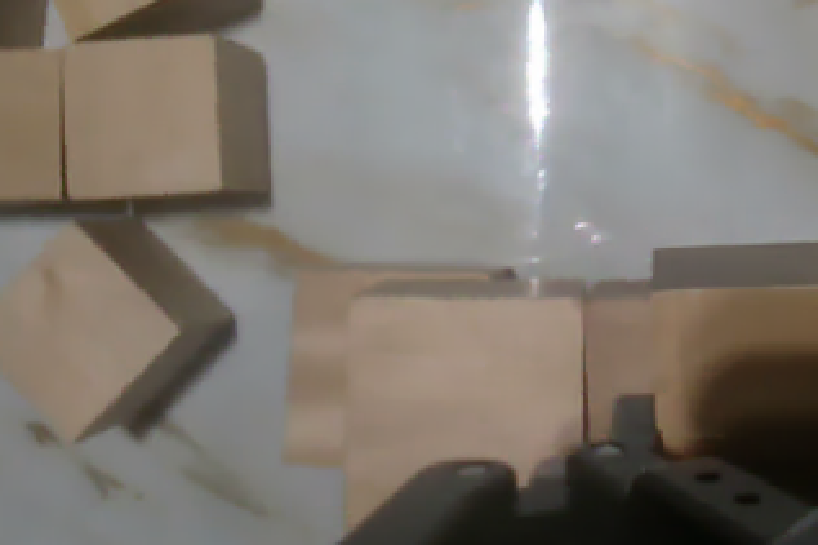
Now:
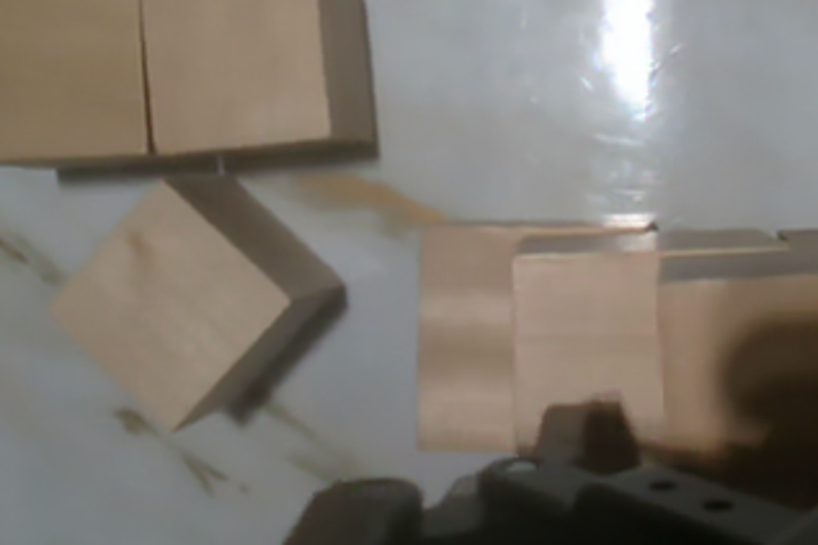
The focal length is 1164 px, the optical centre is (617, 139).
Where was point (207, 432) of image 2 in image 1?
[106, 445]
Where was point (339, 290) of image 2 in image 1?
[229, 322]
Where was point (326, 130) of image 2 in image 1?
[218, 184]
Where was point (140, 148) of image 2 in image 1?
[55, 194]
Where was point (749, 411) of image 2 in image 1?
moved
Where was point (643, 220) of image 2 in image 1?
[503, 266]
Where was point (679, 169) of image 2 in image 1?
[537, 222]
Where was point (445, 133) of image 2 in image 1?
[332, 184]
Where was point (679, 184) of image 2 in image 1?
[543, 237]
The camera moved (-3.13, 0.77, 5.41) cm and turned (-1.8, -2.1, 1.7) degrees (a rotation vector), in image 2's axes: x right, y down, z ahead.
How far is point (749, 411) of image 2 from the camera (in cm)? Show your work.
In image 1: it moved, so can't triangulate
Depth ~ 18.2 cm
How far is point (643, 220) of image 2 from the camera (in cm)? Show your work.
In image 1: (503, 266)
Lens distortion: small
Without the rotation = (503, 266) rotated by (1.8, 2.1, -1.7) degrees = (549, 231)
Disparity in x = 549 - 643 = -94 px
Pixels from centre = 549 - 617 = -68 px
Depth = (focal length * move right - pixels from centre * move ahead) / disparity = (1164 * (-3.13) - (-68) * 5.41) / (-94) = (-3643.32 - (-367.88)) / (-94) = -3275.44 / (-94) = 34.8 cm
